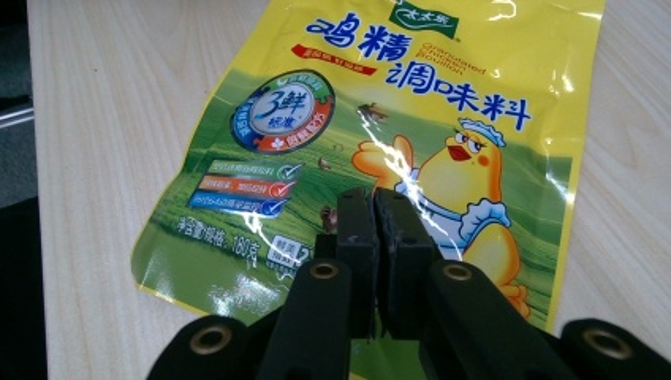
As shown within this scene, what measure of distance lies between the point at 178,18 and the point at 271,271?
0.16 meters

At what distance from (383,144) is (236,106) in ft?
0.21

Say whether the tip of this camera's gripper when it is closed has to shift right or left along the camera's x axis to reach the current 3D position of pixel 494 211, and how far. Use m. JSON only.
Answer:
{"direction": "right", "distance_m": 0.045}

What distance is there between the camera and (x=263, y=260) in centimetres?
10.9

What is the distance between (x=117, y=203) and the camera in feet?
0.46

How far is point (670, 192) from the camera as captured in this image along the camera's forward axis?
0.14 m

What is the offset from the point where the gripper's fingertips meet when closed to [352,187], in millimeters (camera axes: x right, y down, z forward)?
(-3, -7, 3)

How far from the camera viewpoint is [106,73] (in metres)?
0.17

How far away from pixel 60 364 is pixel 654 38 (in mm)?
298

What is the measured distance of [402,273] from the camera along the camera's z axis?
0.225 feet

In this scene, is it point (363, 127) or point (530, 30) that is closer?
point (363, 127)

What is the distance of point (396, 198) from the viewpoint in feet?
0.29

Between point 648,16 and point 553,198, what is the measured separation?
0.14m

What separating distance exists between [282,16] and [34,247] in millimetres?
212

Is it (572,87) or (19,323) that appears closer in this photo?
(572,87)

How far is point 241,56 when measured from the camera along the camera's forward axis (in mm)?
160

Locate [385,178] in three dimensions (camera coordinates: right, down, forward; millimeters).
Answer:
(17, -4, 117)

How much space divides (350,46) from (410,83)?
0.03m

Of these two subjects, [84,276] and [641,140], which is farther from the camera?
[641,140]

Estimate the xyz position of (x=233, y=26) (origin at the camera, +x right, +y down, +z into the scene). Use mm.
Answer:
(-55, -88, 185)

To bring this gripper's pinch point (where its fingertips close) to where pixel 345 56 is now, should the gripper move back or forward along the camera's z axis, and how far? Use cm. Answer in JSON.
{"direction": "forward", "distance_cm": 3.5}

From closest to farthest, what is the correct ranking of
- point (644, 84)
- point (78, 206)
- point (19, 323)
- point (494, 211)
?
point (494, 211)
point (78, 206)
point (644, 84)
point (19, 323)

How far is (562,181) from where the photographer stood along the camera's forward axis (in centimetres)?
12.8

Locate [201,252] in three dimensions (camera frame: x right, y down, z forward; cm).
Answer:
(-4.4, 2.1, 11.4)

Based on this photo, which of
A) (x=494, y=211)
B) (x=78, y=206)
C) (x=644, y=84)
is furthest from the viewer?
(x=644, y=84)

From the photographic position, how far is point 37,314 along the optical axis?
192mm

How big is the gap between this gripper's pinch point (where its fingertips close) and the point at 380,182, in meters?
0.01
